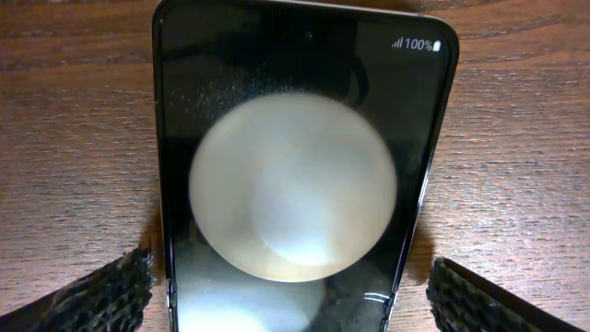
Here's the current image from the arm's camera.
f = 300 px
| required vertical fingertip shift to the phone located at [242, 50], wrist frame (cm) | up by 7 |
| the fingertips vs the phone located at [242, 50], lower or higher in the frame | lower |
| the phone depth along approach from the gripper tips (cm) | 1 |
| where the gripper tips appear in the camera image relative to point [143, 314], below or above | above |
